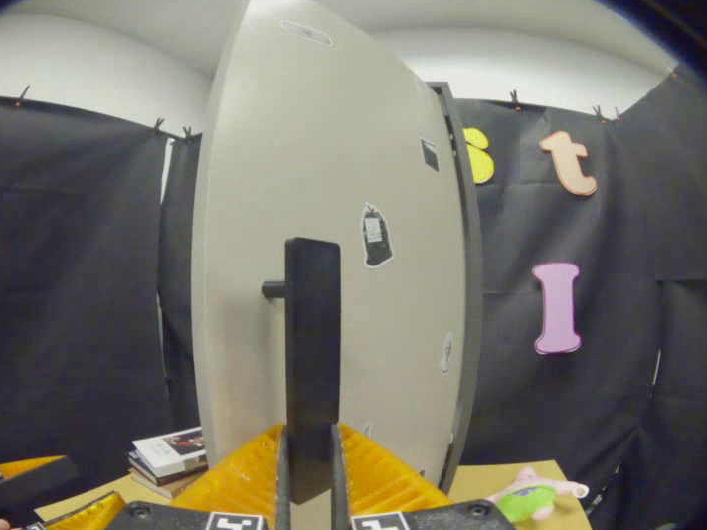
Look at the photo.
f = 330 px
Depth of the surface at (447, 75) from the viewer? Around 1.071m
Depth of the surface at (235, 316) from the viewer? Around 0.142m
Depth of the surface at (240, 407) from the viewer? Around 0.134m
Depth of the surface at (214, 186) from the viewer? Around 0.143m
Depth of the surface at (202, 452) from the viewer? Around 0.608m
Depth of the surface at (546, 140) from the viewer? Around 0.923m
